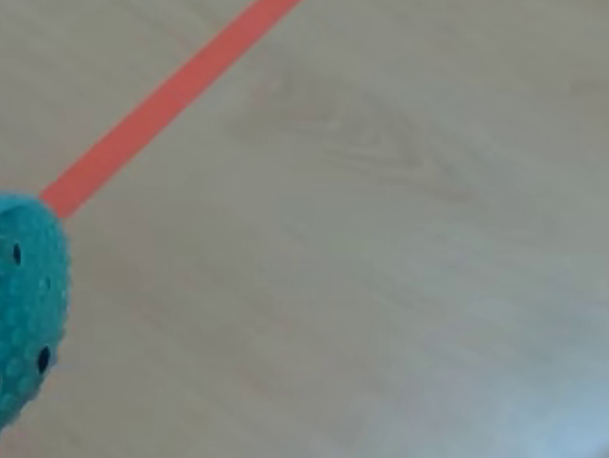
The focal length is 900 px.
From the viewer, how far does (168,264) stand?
43.0cm

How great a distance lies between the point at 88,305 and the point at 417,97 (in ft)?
0.667

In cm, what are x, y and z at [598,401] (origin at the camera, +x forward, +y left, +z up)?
(39.1, -13.2, -7.8)

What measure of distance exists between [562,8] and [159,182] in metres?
0.265

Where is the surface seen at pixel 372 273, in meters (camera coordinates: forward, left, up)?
(0.428, -0.033, -0.021)

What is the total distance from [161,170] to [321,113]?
0.089 m

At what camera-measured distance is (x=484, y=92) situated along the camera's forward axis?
0.493 meters

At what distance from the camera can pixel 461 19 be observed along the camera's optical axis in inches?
20.66

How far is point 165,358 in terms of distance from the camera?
405mm

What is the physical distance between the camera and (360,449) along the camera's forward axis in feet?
1.248

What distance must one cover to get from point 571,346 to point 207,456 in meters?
0.169

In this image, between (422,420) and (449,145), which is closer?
(422,420)

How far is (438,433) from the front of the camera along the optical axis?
0.384 metres

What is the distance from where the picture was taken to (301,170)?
0.461m

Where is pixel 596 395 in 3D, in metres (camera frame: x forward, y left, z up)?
(0.392, -0.131, -0.075)

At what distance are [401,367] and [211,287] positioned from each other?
95 mm

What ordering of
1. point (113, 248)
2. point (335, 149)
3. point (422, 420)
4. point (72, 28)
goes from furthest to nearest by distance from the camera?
point (72, 28) > point (335, 149) > point (113, 248) > point (422, 420)

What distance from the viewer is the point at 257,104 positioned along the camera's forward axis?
486mm

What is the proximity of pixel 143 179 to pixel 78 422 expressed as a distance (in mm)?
126

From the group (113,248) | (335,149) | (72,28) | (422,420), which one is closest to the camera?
(422,420)

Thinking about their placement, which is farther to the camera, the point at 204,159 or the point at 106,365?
the point at 204,159

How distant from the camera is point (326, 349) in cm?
40.6

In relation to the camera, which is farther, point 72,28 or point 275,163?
point 72,28
